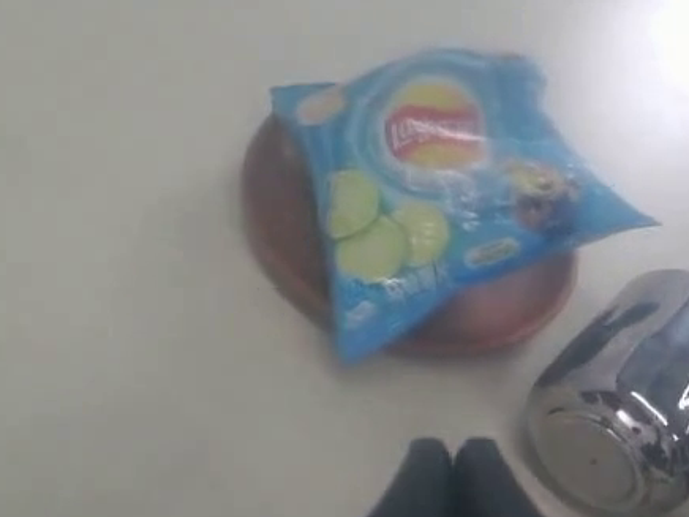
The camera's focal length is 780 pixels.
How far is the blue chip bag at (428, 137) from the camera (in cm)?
30.6
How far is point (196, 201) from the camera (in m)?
0.332
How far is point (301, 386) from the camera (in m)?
0.296
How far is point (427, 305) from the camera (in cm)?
28.9
